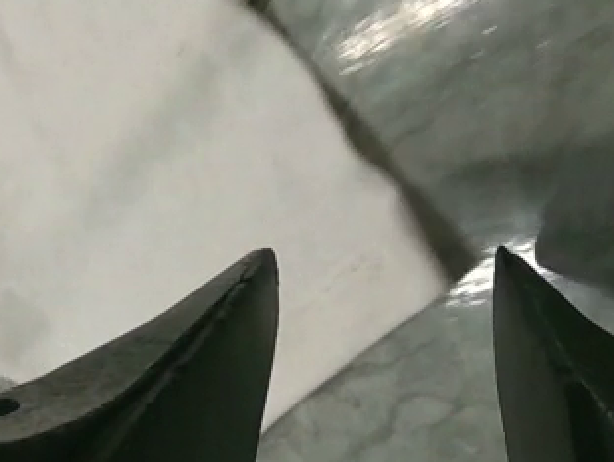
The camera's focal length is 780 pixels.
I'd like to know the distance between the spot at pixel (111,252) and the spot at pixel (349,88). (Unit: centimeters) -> Somewhere around 11.3 cm.
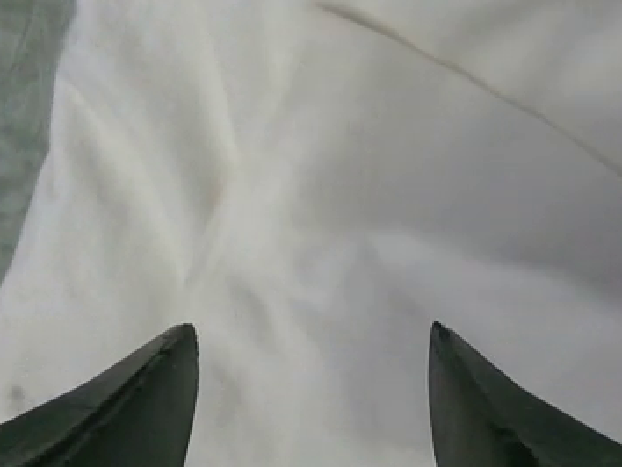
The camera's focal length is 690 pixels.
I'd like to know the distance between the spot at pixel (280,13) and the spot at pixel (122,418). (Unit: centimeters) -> Somewhere around 11.5 cm.
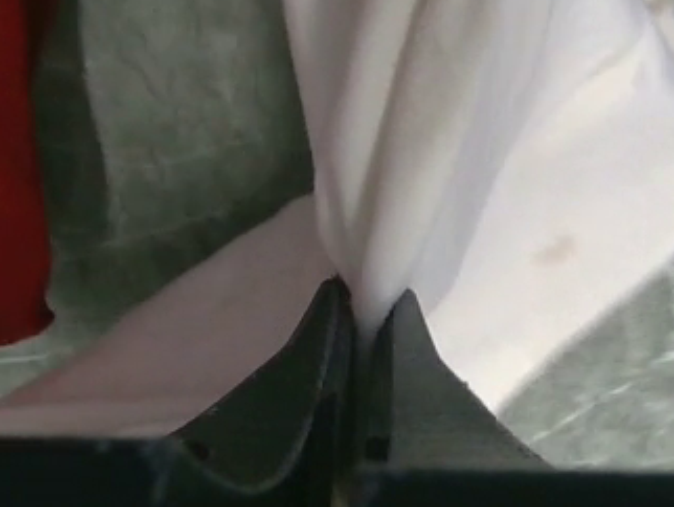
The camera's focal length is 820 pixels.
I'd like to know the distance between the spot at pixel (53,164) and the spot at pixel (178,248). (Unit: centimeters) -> Somewhere around 4.9 cm.
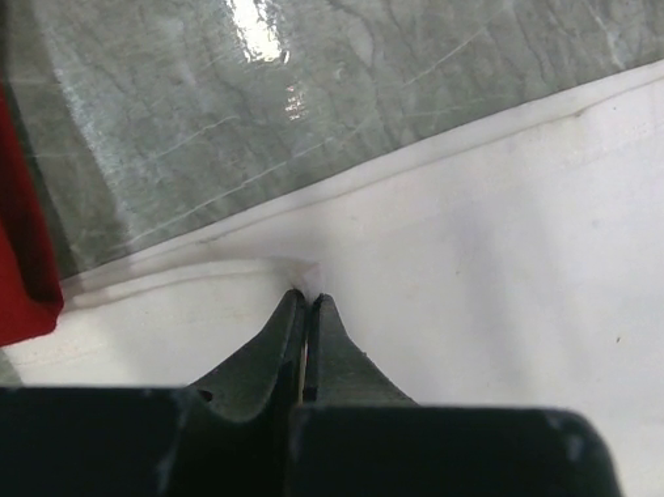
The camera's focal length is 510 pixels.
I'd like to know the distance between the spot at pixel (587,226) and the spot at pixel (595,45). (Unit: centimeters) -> Somewhere around 7.2 cm.
